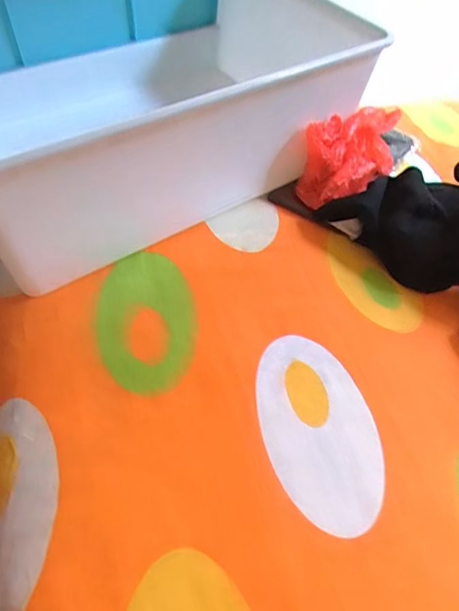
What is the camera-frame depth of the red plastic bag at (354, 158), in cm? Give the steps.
Edges: (300, 200), (400, 110)
Real span across the view ≈ 18.7 cm
Span in pixels = √((400 - 300)² + (200 - 110)²) = 135 px
Focal length ≈ 420 px
Distance from the camera = focal length × real span / span in pixels = 420 × 18.7 / 135 = 58.2 cm
